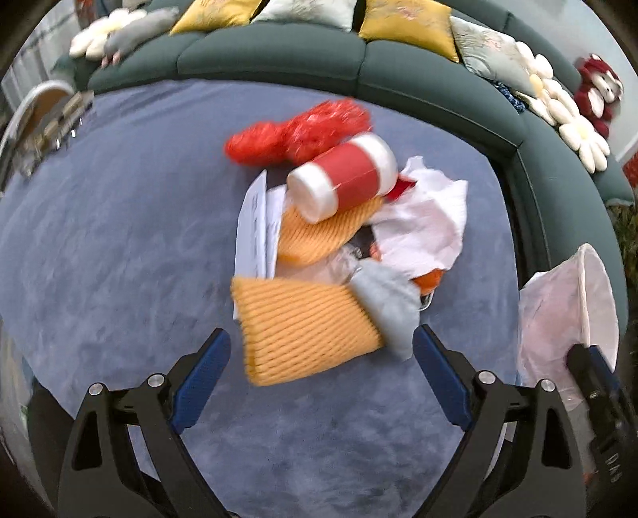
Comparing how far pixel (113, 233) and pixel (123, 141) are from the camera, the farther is pixel (123, 141).
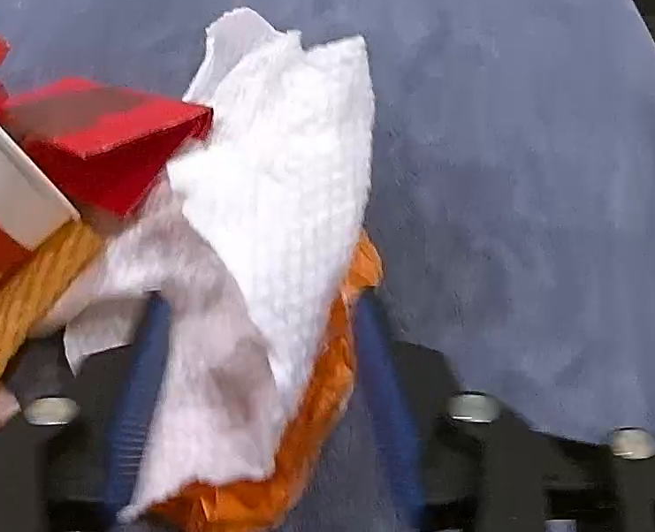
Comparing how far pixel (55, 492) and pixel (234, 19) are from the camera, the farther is pixel (234, 19).
